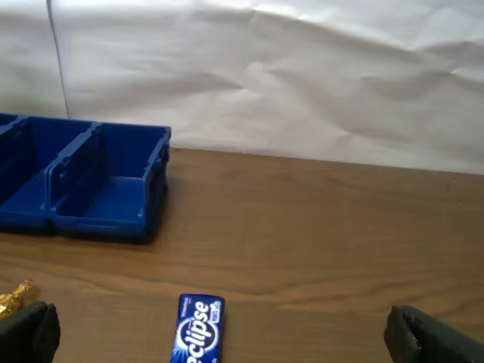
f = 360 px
(1) Suppose the gold candy @ (5, 304) gets bumped leftward in the photo. Does that move it toward the centre?
Solution: No
(2) If the picture stays fixed, which way must the frame move to put the gold candy @ (5, 304) in the centre, right or left?
Solution: Left
